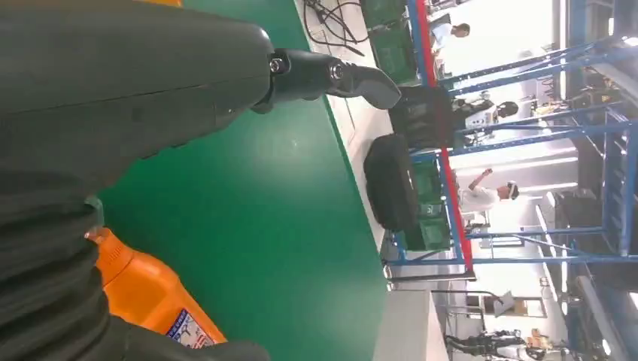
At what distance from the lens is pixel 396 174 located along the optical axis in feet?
2.893
